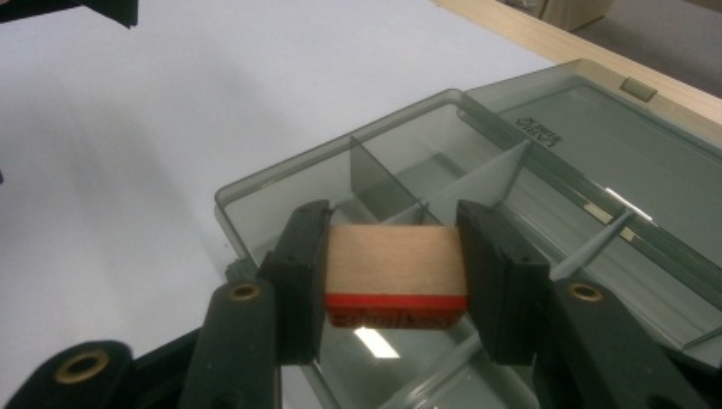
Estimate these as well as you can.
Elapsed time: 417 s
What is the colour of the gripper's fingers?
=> The gripper's fingers are black.
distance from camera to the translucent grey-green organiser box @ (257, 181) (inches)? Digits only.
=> 6.0
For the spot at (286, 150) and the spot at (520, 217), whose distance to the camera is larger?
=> spot at (286, 150)
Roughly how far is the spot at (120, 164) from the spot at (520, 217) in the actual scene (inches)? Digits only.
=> 8.8
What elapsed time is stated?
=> The stated elapsed time is 417 s.
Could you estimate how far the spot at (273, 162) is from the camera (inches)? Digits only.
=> 8.5
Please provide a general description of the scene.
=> A gripper holds a small wooden block with a red layer above an open, translucent compartment box. The box rests on a white surface, and a strip of light wood is visible towards the upper right.
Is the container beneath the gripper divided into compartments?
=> Yes, the container is divided into compartments.
